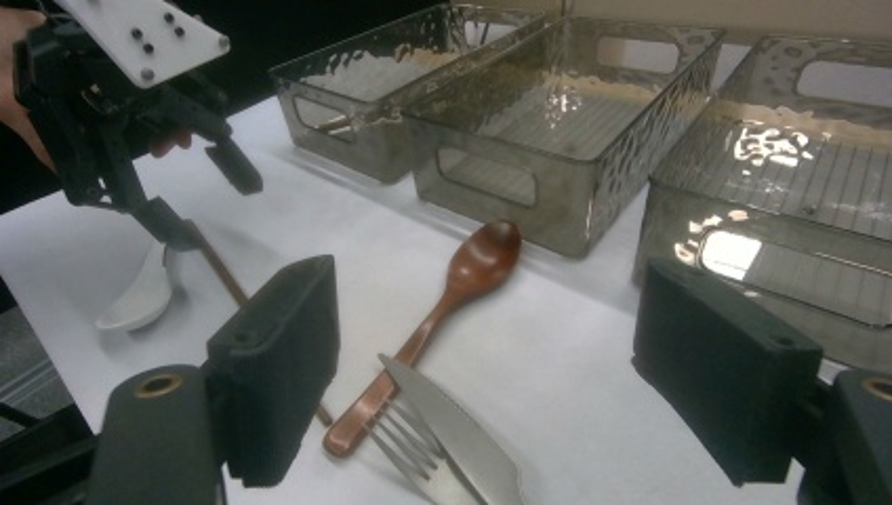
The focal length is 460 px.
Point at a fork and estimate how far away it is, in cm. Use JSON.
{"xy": [413, 449], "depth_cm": 22.2}
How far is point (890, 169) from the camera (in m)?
0.347
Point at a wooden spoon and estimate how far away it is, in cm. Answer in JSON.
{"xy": [484, 259], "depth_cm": 29.3}
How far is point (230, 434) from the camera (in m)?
0.065
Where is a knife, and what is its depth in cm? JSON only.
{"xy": [480, 459], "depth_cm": 20.7}
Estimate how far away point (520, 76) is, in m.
0.449
